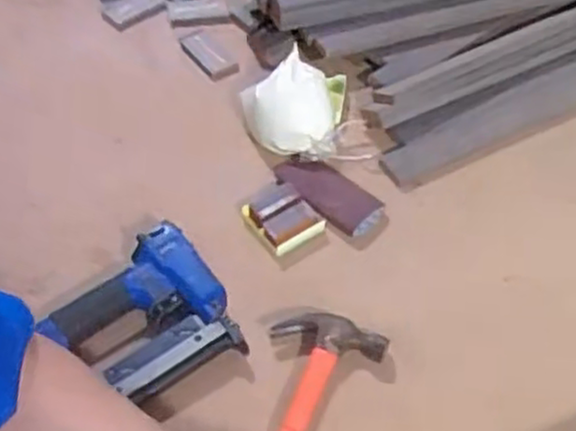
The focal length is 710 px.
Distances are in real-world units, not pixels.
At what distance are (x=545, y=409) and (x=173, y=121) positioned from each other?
501 millimetres

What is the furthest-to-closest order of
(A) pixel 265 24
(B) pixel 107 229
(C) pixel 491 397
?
(A) pixel 265 24 → (B) pixel 107 229 → (C) pixel 491 397

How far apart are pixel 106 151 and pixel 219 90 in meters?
0.160

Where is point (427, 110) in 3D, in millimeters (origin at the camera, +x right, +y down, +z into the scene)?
(157, -118, 804)

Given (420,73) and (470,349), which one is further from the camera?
(420,73)

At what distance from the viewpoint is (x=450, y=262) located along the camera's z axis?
710 millimetres

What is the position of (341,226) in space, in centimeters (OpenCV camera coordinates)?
(5.5, 1.2, 73.2)

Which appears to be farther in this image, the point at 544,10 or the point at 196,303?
the point at 544,10

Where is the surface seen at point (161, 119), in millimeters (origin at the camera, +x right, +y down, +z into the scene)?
(-149, -113, 836)

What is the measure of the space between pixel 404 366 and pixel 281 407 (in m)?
0.117

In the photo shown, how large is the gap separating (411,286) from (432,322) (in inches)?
1.63

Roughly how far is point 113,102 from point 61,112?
0.063 metres

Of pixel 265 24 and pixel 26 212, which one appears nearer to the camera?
pixel 26 212

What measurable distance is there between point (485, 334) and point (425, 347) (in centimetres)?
6.1

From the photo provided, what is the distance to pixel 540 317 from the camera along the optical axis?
0.677 meters

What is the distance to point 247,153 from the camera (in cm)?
79.1

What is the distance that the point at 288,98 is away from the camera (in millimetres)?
781

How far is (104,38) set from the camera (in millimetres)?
924

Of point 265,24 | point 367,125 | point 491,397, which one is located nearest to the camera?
point 491,397

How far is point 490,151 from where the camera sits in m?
0.792

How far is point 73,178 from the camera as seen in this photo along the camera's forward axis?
77.8 centimetres

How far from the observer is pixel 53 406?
40.5 cm

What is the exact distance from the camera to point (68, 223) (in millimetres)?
738
